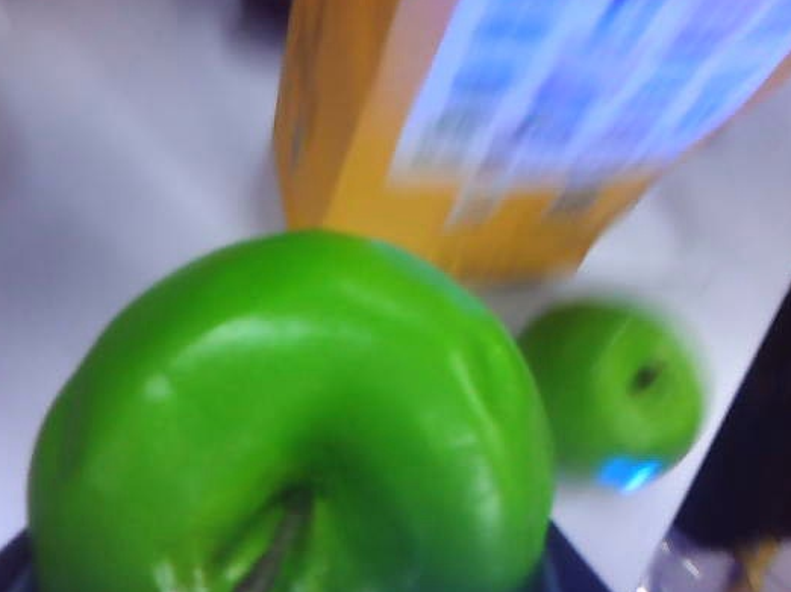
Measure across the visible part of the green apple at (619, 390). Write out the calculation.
Actual size ≈ 7.7 cm
Edges: (590, 302), (648, 479)
Apparent size = sqrt((648 - 590)^2 + (479 - 302)^2) = 186 px
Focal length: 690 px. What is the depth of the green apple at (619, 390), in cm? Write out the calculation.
Depth = focal length * actual size / apparent size = 690 * 7.7 / 186 = 28.6 cm
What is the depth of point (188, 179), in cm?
35.0
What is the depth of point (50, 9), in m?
0.37
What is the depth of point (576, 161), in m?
0.23
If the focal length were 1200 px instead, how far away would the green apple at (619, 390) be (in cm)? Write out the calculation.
Depth = focal length * actual size / apparent size = 1200 * 7.7 / 186 = 49.7 cm
